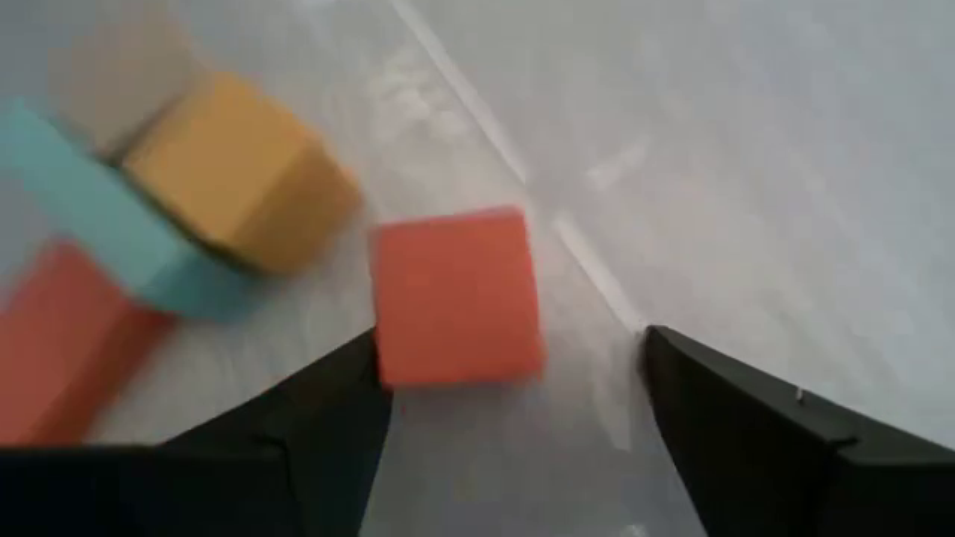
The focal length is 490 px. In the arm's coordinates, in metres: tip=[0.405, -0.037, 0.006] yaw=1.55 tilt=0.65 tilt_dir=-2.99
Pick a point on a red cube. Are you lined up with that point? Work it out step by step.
Red cube: at (454, 296)
Spot straight below the gripper: (523, 348)
Offset right in the image ≈ -0.011 m
Offset up in the image ≈ 0.007 m
Image right, in the arm's axes = (cos(yaw), sin(yaw)) = (cos(1.55), sin(1.55)) = (0.021, 1.000)
Image up, in the arm's axes = (-sin(yaw), cos(yaw)) = (-1.000, 0.021)
Move = offset right · image right + offset up · image up = -0.011 · (0.021, 1.000) + 0.007 · (-1.000, 0.021) = (-0.007, -0.011) m
Goal = tip + move = (0.405, -0.037) + (-0.007, -0.011) = (0.398, -0.048) m
Length of the move = √((-0.007)² + (-0.011)²) = 0.013 m
Lined up (within 0.02 m)? 0.013 < 0.02, so yes
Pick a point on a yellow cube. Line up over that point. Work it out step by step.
Yellow cube: at (239, 170)
Spot straight below the gripper: (523, 348)
Offset right in the image ≈ -0.056 m
Offset up in the image ≈ 0.033 m
Image right, in the arm's axes = (cos(yaw), sin(yaw)) = (cos(1.55), sin(1.55)) = (0.021, 1.000)
Image up, in the arm's axes = (-sin(yaw), cos(yaw)) = (-1.000, 0.021)
Move = offset right · image right + offset up · image up = -0.056 · (0.021, 1.000) + 0.033 · (-1.000, 0.021) = (-0.034, -0.055) m
Goal = tip + move = (0.405, -0.037) + (-0.034, -0.055) = (0.371, -0.092) m
Length of the move = √((-0.034)² + (-0.055)²) = 0.065 m
Lined up already (within 0.02 m)? 0.065 ≥ 0.02, so no
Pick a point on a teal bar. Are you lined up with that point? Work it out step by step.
Teal bar: at (90, 194)
Spot straight below the gripper: (523, 348)
Offset right in the image ≈ -0.089 m
Offset up in the image ≈ 0.029 m
Image right, in the arm's axes = (cos(yaw), sin(yaw)) = (cos(1.55), sin(1.55)) = (0.021, 1.000)
Image up, in the arm's axes = (-sin(yaw), cos(yaw)) = (-1.000, 0.021)
Move = offset right · image right + offset up · image up = -0.089 · (0.021, 1.000) + 0.029 · (-1.000, 0.021) = (-0.031, -0.088) m
Goal = tip + move = (0.405, -0.037) + (-0.031, -0.088) = (0.374, -0.125) m
Length of the move = √((-0.031)² + (-0.088)²) = 0.093 m
Lined up (within 0.02 m)? 0.093 ≥ 0.02, so no
